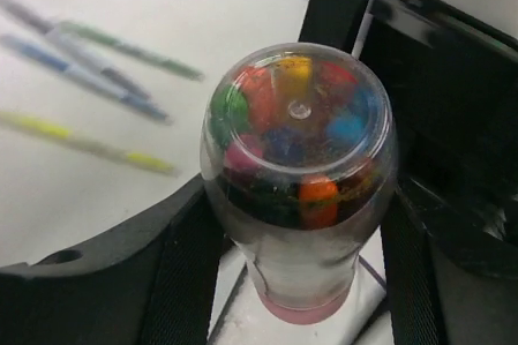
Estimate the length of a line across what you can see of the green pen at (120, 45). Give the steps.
Actual size ≈ 13.5 cm
Opposite edges: (61, 22), (202, 77)
Size in the image = √((202 − 61)² + (77 − 22)²) = 151 px
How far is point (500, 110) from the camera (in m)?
0.162
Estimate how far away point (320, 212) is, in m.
0.101
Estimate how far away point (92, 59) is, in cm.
36.2
